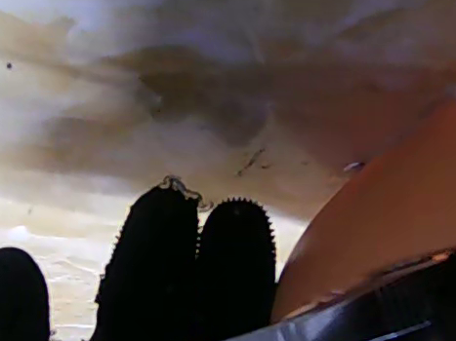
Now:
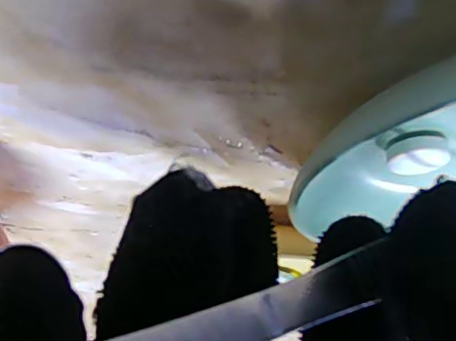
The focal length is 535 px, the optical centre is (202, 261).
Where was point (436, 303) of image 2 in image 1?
on the gripper
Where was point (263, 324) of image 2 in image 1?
moved
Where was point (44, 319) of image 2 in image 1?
on the gripper
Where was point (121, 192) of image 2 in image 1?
out of view
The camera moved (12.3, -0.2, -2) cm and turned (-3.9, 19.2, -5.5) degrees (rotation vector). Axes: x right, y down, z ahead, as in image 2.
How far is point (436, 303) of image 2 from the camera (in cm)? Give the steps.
Same point in image 1: it moves with the camera, so can't triangulate
Estimated depth ≈ 7.2 cm
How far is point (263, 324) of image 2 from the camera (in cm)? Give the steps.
Same point in image 1: it moved, so can't triangulate
Estimated depth ≈ 8.1 cm
